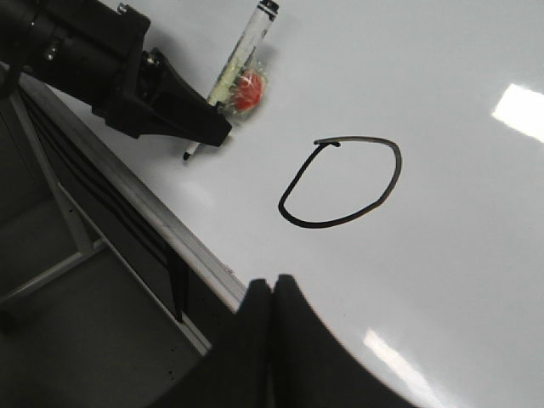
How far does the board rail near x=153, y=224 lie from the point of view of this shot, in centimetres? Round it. 34 cm
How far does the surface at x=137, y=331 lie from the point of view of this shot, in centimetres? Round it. 109 cm
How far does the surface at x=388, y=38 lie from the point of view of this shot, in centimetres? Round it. 32 cm
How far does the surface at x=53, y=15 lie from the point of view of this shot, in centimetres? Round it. 25 cm
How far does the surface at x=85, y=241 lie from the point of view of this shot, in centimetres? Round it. 109 cm
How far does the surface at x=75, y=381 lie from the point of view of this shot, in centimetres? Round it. 102 cm
